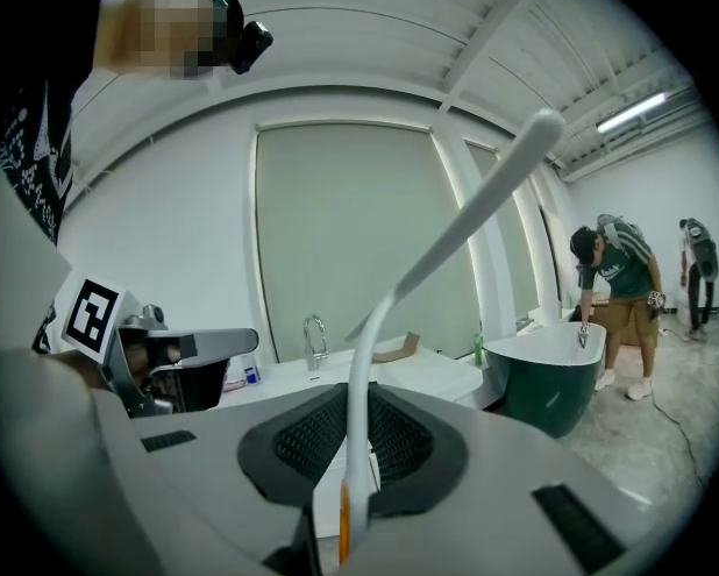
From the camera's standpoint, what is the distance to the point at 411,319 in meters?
1.157

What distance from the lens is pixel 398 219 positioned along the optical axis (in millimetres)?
1191

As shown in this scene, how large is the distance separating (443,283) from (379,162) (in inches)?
41.53

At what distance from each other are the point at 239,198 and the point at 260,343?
0.794m

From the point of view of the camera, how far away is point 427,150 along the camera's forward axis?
1313 mm

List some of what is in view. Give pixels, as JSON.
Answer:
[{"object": "handle", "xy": [356, 459]}, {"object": "blade", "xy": [486, 198]}]

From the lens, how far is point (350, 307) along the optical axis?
1.075m

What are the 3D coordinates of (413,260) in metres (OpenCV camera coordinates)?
(0.378, -0.196, 1.191)

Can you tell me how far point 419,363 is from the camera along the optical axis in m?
0.655

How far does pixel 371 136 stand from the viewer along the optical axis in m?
1.207

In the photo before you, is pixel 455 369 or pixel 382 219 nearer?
pixel 455 369

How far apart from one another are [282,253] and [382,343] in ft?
2.580

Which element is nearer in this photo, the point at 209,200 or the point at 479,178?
the point at 209,200

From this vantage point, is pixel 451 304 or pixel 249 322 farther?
pixel 451 304

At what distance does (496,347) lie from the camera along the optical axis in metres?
0.850

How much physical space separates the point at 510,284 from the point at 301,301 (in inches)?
61.43

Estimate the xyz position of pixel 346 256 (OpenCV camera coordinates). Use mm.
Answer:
(-84, -198, 1092)

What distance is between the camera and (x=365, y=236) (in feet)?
3.704
